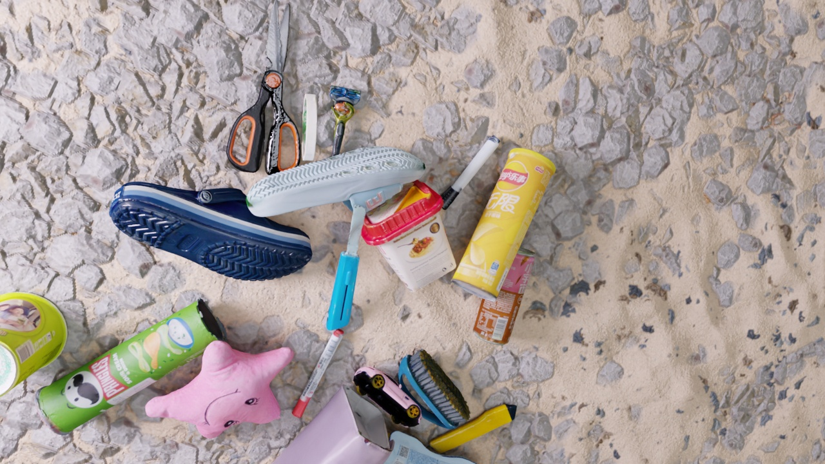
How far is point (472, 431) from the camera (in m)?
0.94
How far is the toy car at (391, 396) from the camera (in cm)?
88.6
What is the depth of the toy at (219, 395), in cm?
81.9
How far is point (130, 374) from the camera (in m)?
0.75
